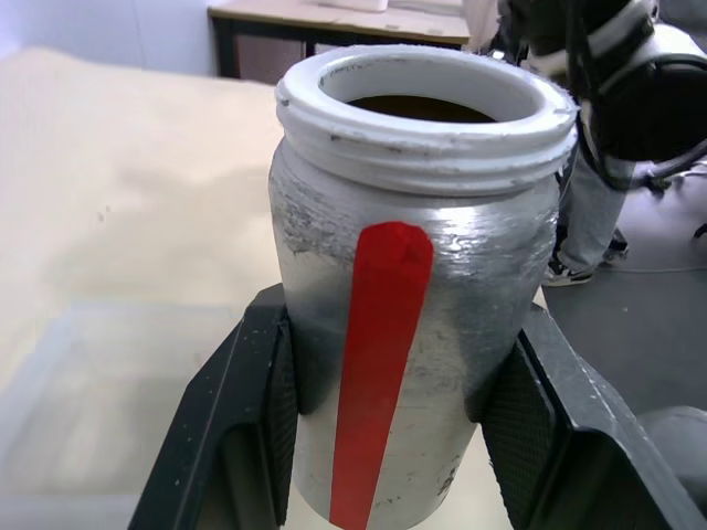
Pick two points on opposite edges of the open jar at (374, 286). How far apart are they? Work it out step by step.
True size ≈ 3.8 cm
Edges: (283, 280), (531, 298)
Size in pixels = √((531 − 283)² + (298 − 280)²) = 249 px
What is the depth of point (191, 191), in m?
0.38
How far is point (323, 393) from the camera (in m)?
0.07
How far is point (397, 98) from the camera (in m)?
0.07
